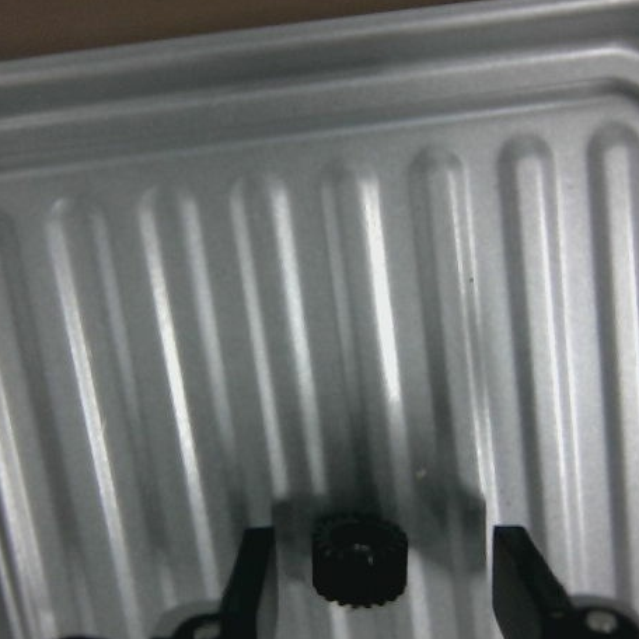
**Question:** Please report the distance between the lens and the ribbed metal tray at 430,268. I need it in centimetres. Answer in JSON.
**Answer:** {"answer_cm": 14.9}

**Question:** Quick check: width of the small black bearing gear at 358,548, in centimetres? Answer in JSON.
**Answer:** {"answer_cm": 2.1}

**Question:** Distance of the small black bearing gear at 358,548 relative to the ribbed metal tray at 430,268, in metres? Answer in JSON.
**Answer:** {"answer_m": 0.065}

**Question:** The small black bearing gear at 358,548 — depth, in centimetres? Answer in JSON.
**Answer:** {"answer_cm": 14.5}

